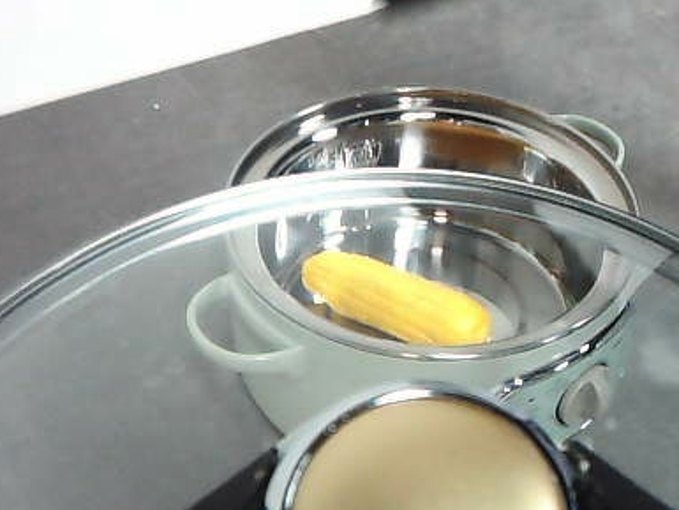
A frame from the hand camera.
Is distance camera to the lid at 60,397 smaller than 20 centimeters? No
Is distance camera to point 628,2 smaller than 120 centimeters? Yes
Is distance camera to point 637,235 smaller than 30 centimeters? Yes
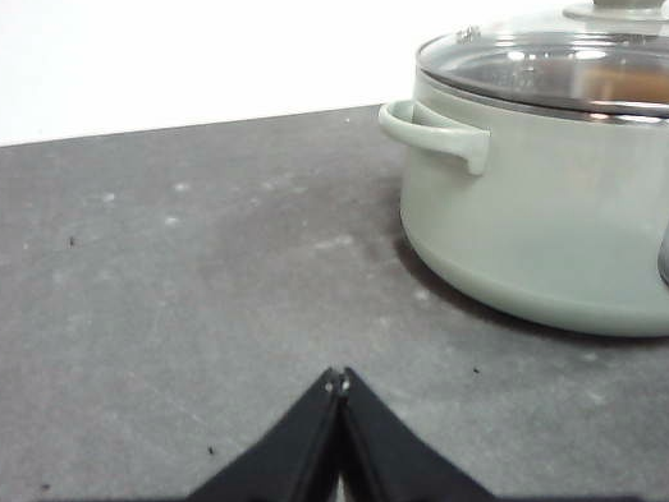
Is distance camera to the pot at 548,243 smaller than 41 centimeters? Yes
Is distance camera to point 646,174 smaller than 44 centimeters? Yes
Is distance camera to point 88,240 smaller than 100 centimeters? Yes
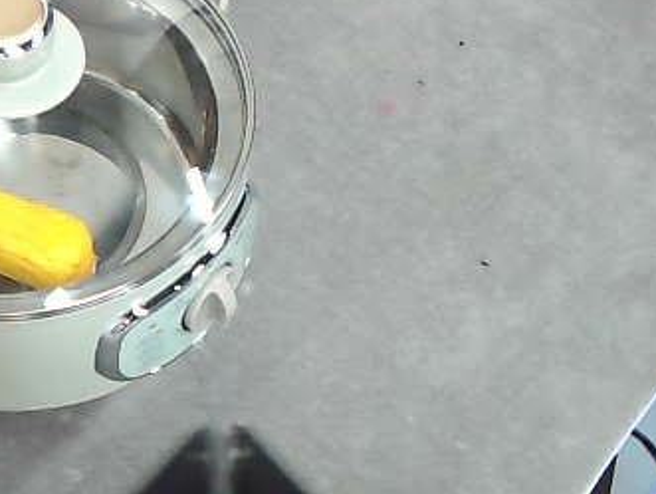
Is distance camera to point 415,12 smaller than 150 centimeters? Yes
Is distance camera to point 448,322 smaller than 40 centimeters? No
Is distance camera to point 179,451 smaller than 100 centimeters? Yes
